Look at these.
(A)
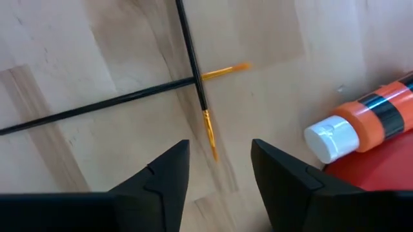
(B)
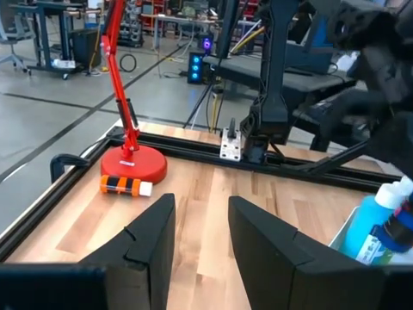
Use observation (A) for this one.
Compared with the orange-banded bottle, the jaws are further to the left in the image.
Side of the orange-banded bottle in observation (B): left.
